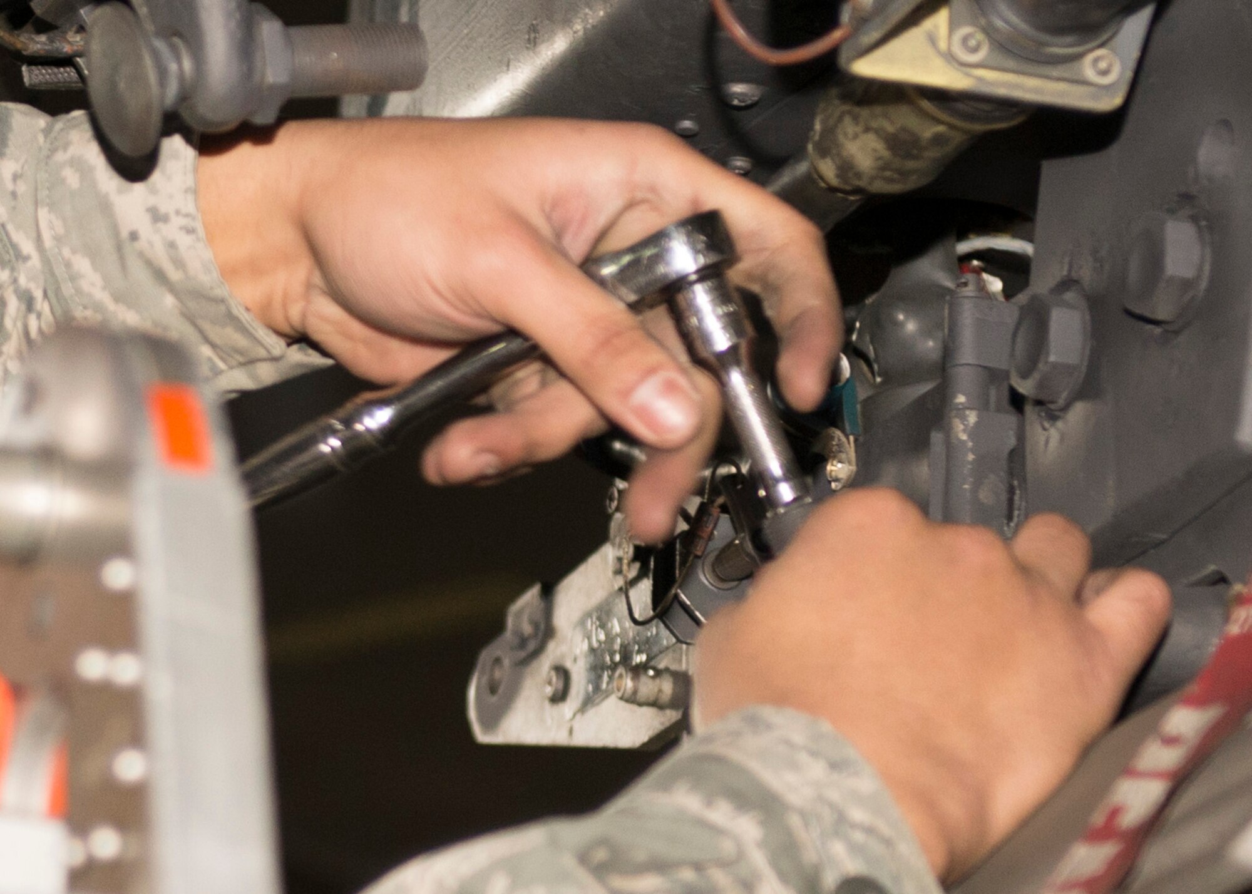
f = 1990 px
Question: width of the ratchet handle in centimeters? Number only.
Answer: 1.5

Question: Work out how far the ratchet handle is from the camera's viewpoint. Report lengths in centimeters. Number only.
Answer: 54.2

